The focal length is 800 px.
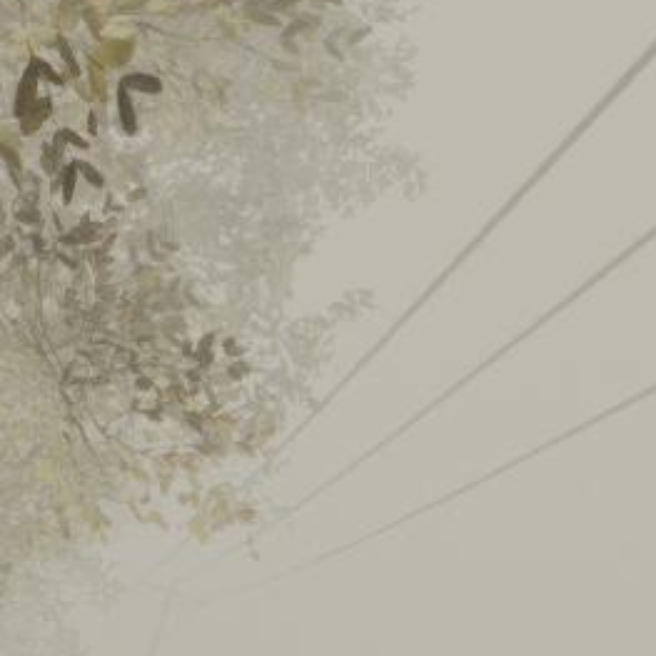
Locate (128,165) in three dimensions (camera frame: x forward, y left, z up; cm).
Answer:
(682, 172, 131)

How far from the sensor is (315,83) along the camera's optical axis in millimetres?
4937

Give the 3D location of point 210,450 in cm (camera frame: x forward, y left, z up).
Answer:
(444, 68, -70)

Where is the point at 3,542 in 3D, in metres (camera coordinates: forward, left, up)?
(10.49, 4.67, -3.06)

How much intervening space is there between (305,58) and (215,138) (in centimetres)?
169

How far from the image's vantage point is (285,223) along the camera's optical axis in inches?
367

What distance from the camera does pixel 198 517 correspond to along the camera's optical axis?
14.9 feet

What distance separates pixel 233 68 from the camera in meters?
8.74

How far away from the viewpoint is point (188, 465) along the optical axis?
4.42 meters

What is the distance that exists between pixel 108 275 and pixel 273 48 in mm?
4745

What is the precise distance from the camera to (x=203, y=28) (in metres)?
7.50

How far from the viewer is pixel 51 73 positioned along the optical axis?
269 centimetres

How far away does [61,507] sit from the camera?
3.43 meters

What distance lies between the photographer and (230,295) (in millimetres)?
9890
